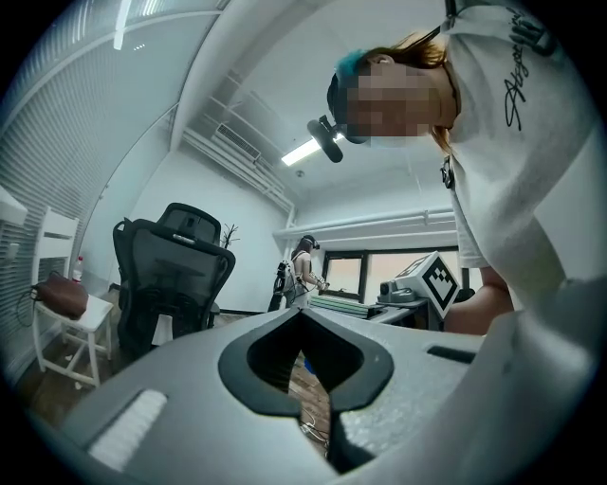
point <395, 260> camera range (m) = 2.2
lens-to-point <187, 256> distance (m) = 0.5
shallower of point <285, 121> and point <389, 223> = point <389, 223>
